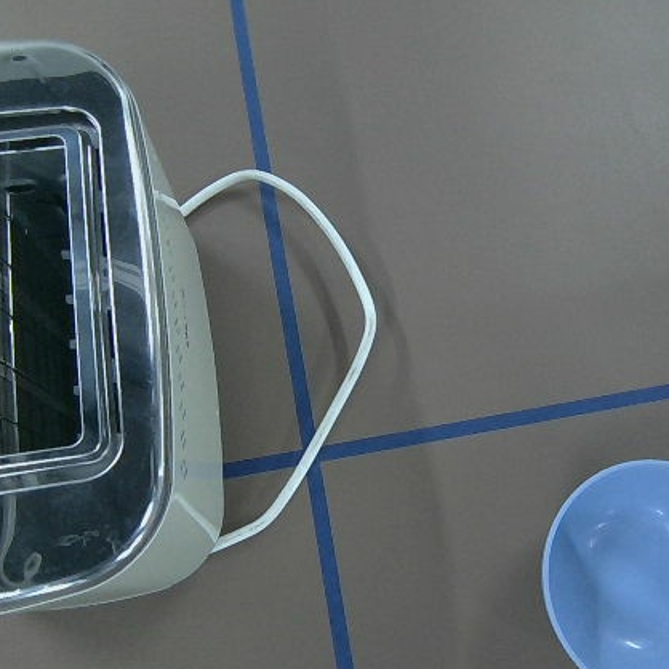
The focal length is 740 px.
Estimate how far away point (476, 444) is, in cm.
49.0
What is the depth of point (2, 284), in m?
0.344
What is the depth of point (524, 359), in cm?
50.8
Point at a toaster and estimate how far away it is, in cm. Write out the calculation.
Pixel: (0, 348)
Endpoints: (52, 44), (52, 607)
Size in the image = 607 − 44 = 563 px
Real size ≈ 24.6 cm
Distance = focal length × real size ÷ size in the image = 740 × 24.6 ÷ 563 = 32.3 cm
